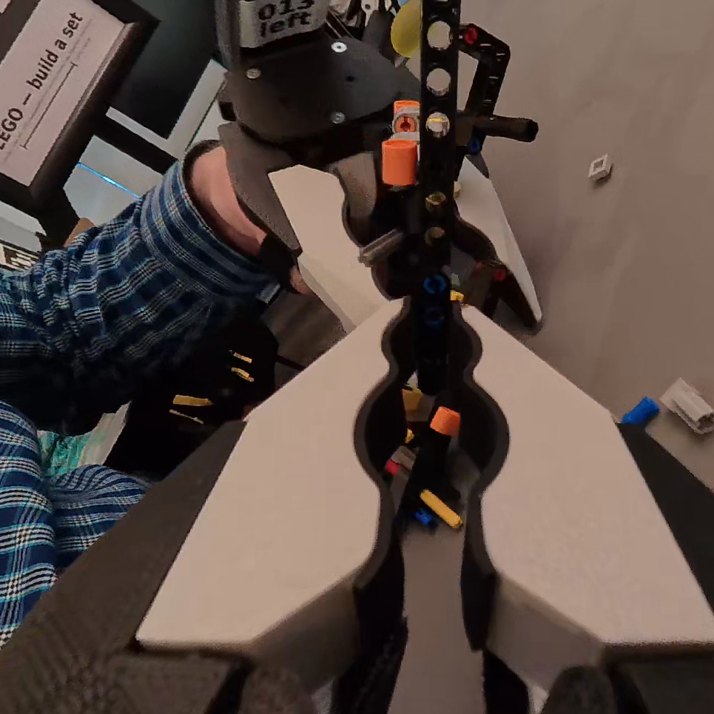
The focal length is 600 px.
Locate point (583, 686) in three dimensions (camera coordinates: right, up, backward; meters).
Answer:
(0.023, -0.033, -0.056)

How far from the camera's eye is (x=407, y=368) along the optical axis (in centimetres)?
12.8

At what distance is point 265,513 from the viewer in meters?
0.080

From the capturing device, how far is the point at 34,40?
63.5 centimetres

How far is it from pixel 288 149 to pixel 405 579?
0.176 m

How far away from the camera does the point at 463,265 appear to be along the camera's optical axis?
0.260m

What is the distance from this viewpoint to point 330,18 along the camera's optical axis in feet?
2.107

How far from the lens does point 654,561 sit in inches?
2.67

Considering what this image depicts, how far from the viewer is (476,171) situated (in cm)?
24.3

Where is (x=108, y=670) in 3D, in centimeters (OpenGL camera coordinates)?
(-2.4, -3.2, -6.4)

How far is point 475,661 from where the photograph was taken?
0.179 meters

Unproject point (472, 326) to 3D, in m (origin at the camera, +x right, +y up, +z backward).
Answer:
(0.025, 0.006, -0.118)

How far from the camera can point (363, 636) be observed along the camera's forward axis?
0.237 ft
